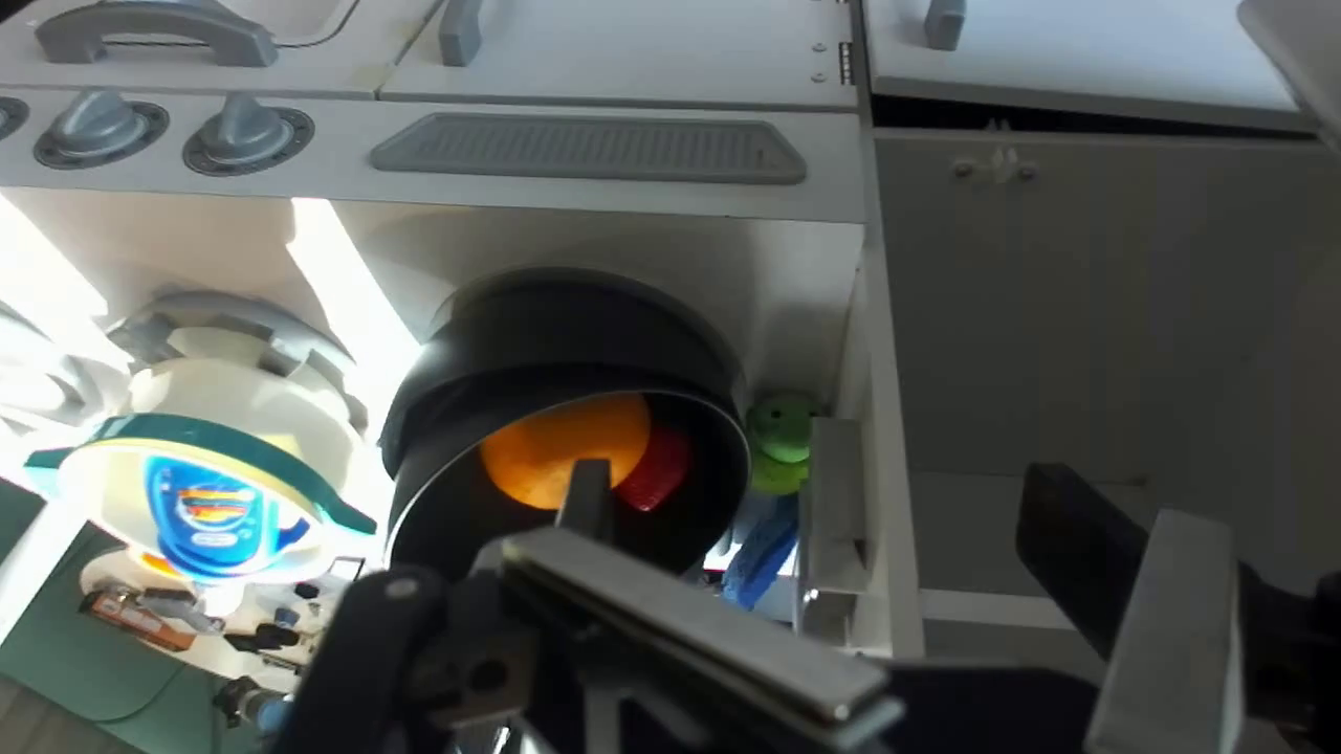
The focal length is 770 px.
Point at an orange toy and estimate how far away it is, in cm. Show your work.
Location: (598, 427)
Opposite edges: (493, 482), (650, 420)
Size in pixels = √((650 − 493)² + (482 − 420)²) = 169 px
Physical size ≈ 7.4 cm
Distance = focal length × physical size ÷ size in pixels = 770 × 7.4 ÷ 169 = 33.7 cm
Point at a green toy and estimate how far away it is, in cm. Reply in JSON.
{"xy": [779, 417], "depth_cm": 37.3}
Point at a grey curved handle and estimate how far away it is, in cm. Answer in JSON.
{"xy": [71, 32], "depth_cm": 41.0}
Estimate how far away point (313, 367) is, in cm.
39.5
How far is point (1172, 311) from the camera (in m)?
0.44
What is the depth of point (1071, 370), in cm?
48.1
